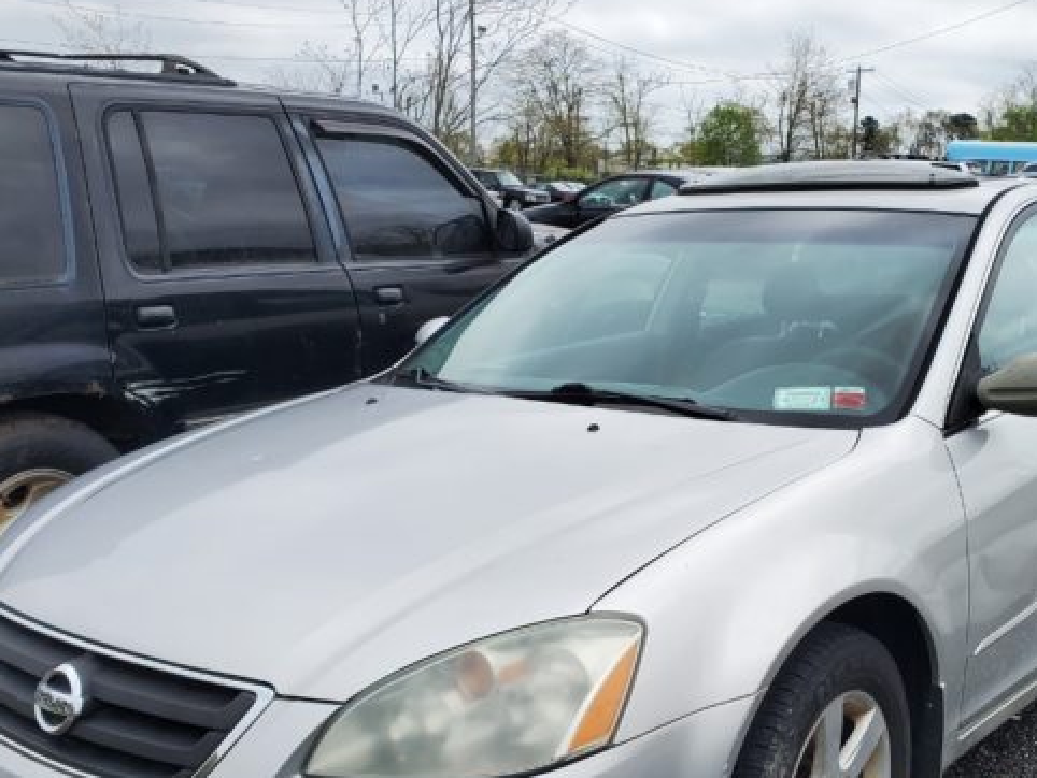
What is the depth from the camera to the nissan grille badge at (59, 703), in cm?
200.5
